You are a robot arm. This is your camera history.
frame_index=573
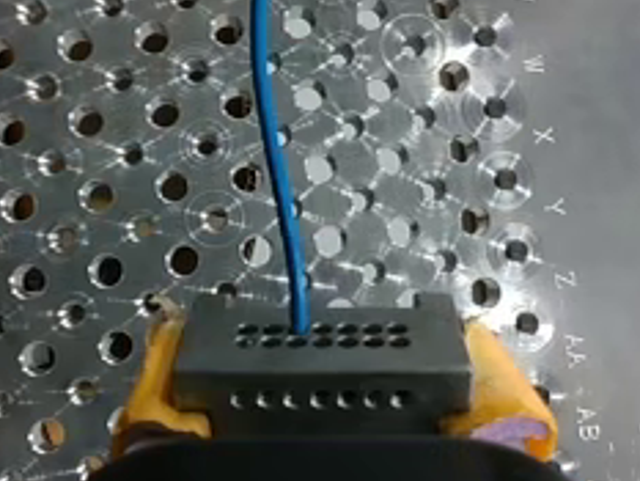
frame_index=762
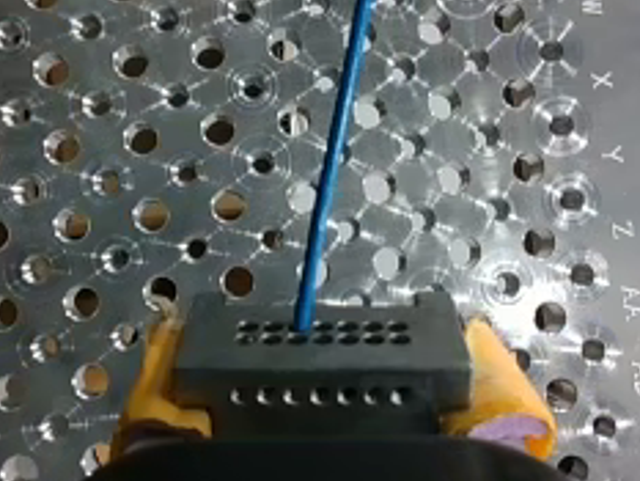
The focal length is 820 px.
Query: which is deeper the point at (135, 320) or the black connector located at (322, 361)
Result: The point at (135, 320)
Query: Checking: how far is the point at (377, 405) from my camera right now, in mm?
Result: 119 millimeters
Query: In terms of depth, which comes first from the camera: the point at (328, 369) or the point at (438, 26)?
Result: The point at (328, 369)
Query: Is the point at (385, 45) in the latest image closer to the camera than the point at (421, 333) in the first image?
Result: No
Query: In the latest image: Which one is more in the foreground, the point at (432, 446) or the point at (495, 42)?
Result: The point at (432, 446)
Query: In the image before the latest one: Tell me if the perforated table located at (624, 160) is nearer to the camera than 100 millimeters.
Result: No
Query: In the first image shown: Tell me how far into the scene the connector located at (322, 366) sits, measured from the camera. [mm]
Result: 118 millimeters
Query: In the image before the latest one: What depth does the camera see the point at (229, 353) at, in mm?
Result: 121 millimeters
